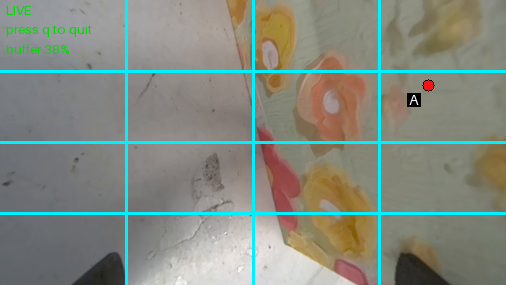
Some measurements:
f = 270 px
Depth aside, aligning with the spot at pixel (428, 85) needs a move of 4.5 centimetres to the right and 6.2 centimetres up.
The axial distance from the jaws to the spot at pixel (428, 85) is 0.6 centimetres.
